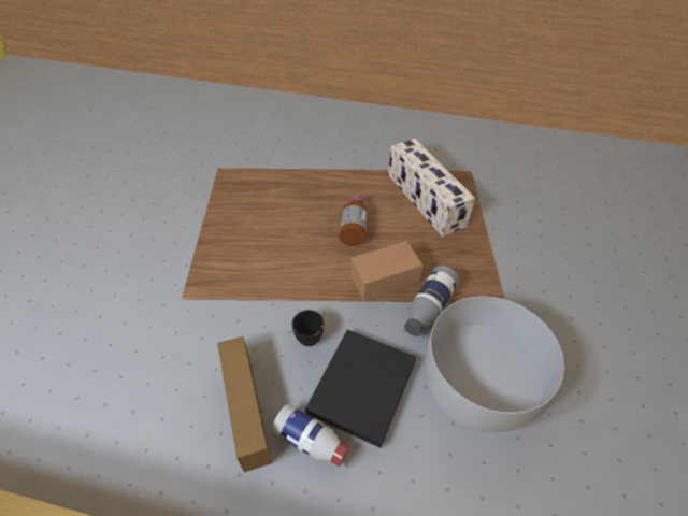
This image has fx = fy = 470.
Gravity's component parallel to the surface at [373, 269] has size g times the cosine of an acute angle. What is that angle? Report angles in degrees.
90°
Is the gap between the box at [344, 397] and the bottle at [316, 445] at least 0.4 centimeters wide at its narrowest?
yes
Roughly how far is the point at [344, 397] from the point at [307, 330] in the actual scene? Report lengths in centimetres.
14.1 centimeters
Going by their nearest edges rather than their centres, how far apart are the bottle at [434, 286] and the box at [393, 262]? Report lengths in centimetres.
1.4 centimeters
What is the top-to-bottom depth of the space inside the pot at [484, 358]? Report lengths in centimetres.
7.8 centimeters
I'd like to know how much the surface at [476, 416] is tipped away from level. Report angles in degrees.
88°
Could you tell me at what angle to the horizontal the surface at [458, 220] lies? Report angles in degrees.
90°
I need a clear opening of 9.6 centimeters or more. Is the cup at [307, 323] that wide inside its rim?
no
